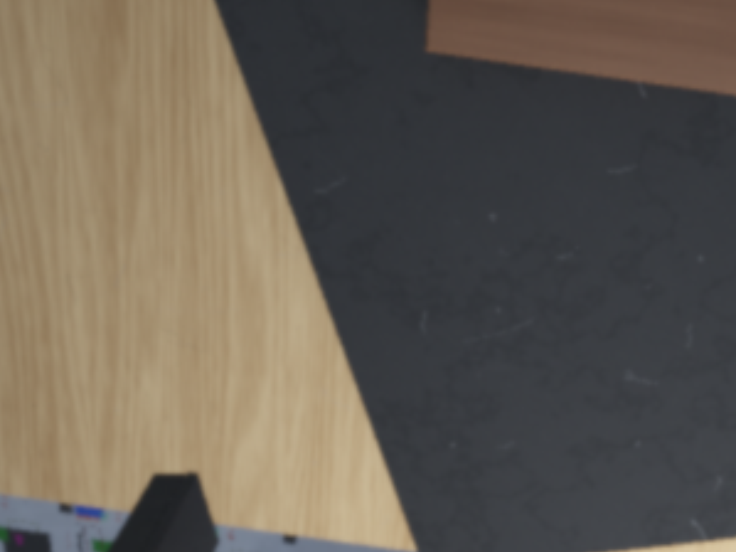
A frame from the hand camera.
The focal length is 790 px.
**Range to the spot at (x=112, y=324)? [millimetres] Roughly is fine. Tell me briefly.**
Somewhere near 409 millimeters.

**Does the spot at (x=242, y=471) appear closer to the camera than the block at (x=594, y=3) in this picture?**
Nope

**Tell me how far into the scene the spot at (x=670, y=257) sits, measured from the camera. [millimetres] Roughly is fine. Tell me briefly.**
Estimated at 323 millimeters.

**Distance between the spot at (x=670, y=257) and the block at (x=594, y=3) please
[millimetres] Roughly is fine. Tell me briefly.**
Looks like 125 millimeters.

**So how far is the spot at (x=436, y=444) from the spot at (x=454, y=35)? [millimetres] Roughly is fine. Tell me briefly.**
About 218 millimeters.

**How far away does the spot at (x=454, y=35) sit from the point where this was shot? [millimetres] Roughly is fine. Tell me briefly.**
I'd estimate 268 millimeters.

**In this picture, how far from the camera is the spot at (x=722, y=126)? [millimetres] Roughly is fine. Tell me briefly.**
I'd say 285 millimeters.

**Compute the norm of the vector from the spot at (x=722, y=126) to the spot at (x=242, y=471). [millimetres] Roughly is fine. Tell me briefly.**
Close to 297 millimeters.

